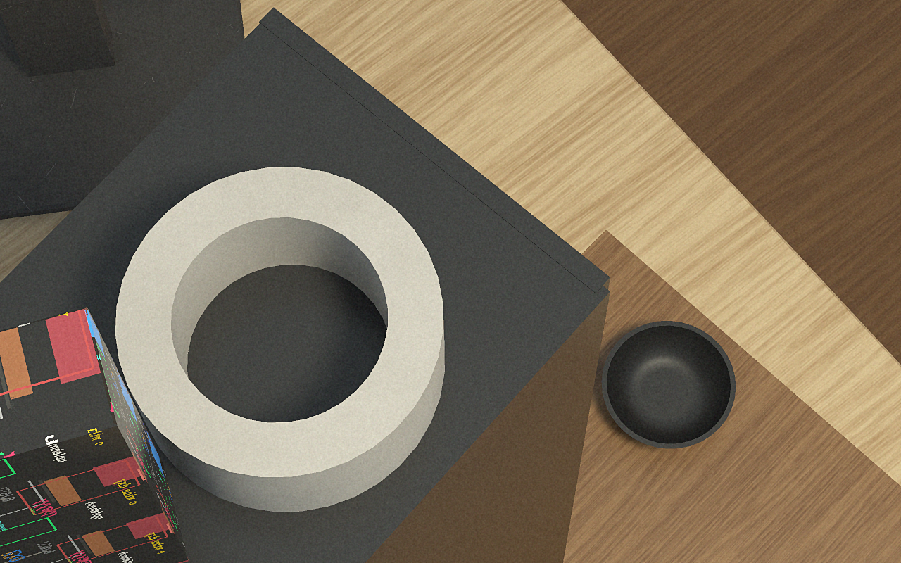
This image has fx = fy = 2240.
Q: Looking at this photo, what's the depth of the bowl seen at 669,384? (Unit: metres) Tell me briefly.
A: Approximately 1.34 meters.
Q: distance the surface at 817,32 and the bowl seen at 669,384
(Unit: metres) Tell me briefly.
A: 1.18 meters
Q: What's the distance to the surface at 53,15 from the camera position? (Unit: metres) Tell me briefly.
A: 1.34 meters or so.
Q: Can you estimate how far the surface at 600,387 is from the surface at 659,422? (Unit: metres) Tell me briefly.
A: Somewhere around 0.04 meters.
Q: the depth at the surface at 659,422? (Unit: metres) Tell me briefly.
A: Depth: 1.33 meters.
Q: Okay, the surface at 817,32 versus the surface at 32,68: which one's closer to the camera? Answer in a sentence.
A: The surface at 32,68 is in front.
